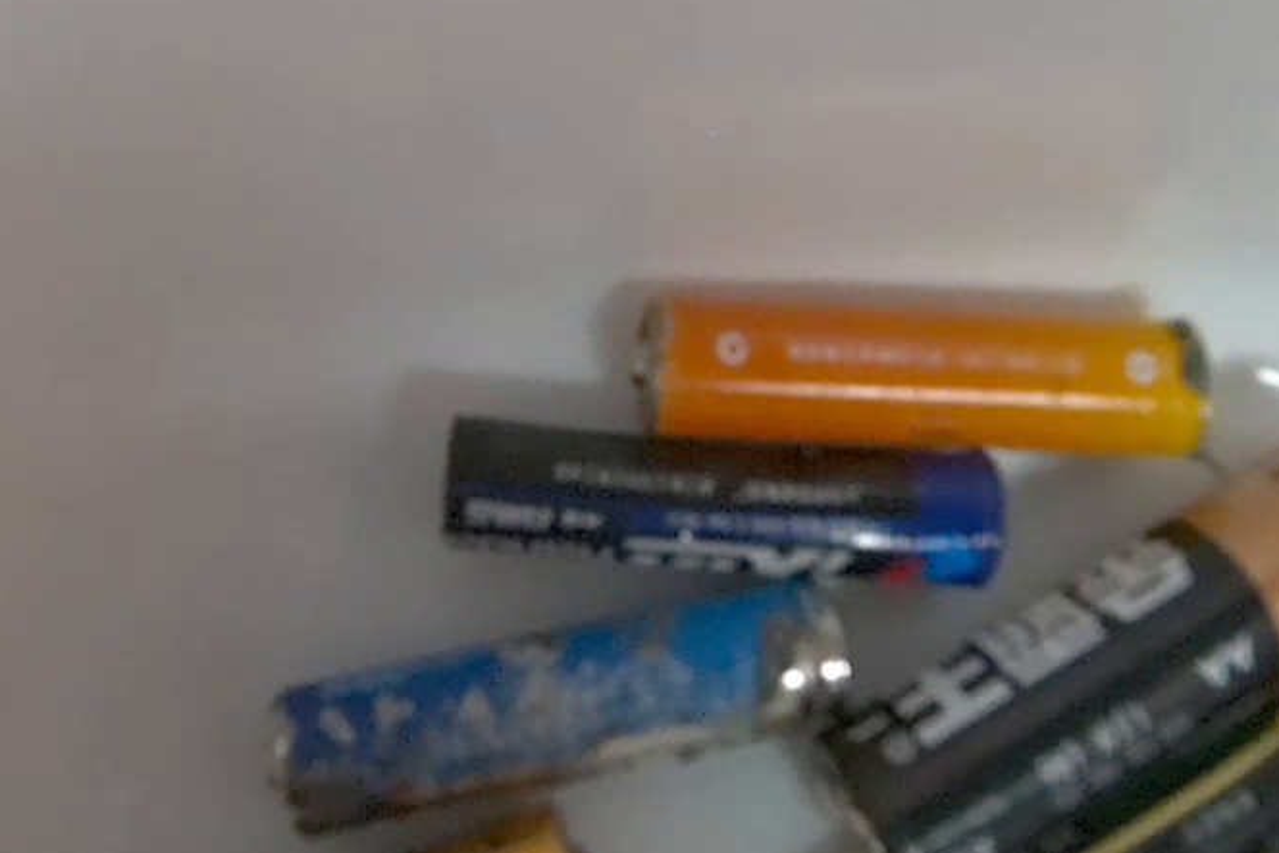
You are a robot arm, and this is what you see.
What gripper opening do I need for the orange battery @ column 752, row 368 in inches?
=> 0.4 inches.
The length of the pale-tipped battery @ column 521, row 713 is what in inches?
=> 1.8 inches.
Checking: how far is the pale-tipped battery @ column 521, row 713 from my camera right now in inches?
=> 3.9 inches.
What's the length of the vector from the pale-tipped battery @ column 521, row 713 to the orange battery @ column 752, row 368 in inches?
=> 1.2 inches.
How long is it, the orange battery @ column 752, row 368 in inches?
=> 1.7 inches.
